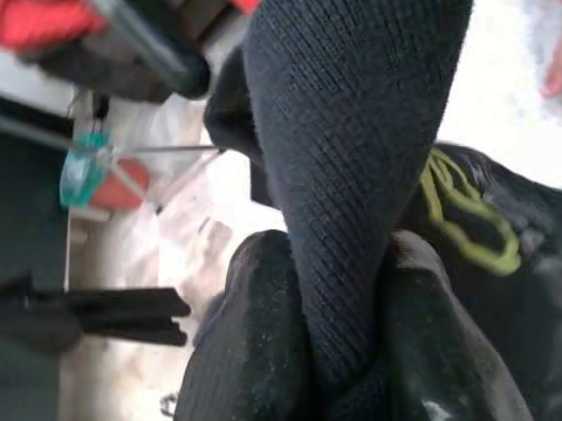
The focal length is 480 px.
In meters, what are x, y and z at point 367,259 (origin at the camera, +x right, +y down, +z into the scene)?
(0.011, 0.006, 0.061)

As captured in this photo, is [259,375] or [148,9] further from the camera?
[148,9]

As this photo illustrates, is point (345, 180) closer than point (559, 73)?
Yes

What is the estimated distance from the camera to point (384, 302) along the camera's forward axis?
0.06m

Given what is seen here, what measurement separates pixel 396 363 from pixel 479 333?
13mm

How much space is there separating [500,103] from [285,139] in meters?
0.93

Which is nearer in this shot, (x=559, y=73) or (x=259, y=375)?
(x=259, y=375)

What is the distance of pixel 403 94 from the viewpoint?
0.06m

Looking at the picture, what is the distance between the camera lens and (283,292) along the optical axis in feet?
0.21

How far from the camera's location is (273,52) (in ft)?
0.20

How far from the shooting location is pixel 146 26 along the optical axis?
165 mm

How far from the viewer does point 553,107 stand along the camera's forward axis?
798mm

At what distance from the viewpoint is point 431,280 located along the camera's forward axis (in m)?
0.07

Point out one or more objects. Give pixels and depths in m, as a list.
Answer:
- garment (344,209): 0.059 m

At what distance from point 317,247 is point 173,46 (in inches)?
5.11

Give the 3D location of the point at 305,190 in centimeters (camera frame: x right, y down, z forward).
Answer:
(0.3, -0.3, 6.0)

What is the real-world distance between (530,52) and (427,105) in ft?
3.09

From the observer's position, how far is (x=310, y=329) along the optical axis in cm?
6.1
